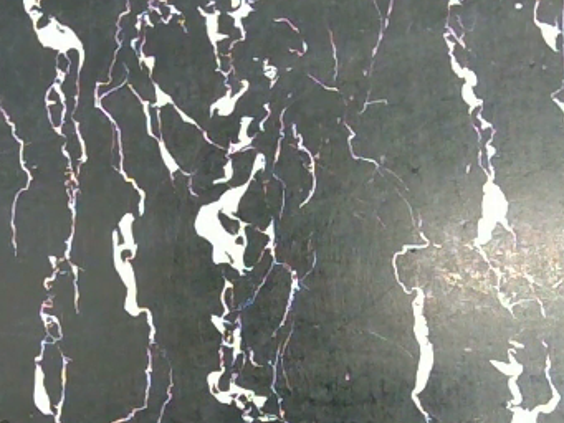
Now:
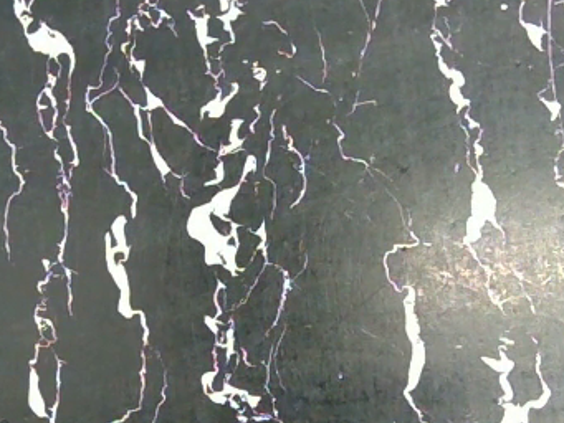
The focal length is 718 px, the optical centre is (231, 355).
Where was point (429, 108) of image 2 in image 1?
[441, 107]
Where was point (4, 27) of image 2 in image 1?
[13, 22]
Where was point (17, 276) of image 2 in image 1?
[23, 273]
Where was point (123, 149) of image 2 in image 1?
[131, 146]
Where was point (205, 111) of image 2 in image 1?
[215, 108]
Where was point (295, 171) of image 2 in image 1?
[304, 169]
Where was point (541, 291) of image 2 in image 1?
[552, 295]
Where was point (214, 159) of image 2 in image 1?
[223, 157]
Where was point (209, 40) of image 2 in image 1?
[219, 37]
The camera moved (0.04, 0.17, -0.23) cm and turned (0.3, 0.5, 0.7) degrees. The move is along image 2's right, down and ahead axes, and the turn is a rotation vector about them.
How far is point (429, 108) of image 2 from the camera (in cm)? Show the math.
In image 1: (441, 107)
Lens distortion: small
Corrected for the turn = (441, 107) rotated by (-0.3, -0.5, -0.7) degrees = (431, 109)
Shift in x = 431 - 429 = 2 px, too small to triangulate
Estimated depth ≈ 32.6 cm
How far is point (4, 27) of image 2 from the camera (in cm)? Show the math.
In image 1: (13, 22)
Lens distortion: small
Corrected for the turn = (13, 22) rotated by (-0.3, -0.5, -0.7) degrees = (3, 28)
Shift in x = 3 - 4 = -1 px, too small to triangulate
Estimated depth ≈ 38.5 cm
